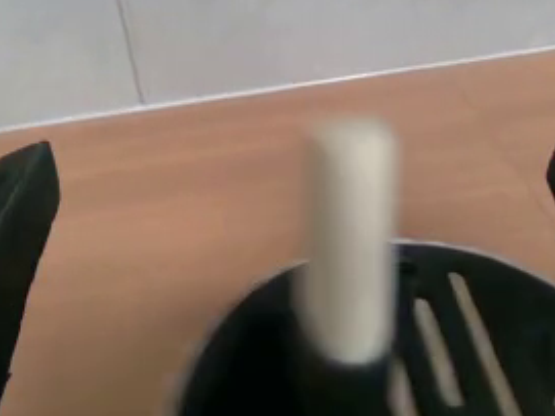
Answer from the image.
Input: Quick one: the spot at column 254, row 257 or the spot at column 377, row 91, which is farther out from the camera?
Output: The spot at column 377, row 91
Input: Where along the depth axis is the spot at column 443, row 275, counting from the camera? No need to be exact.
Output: 0.23m
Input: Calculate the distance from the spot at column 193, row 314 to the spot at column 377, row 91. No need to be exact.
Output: 0.33m
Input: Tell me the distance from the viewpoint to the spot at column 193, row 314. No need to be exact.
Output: 0.47m
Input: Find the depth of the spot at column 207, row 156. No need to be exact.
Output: 0.61m
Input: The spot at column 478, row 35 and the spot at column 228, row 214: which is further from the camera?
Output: The spot at column 478, row 35
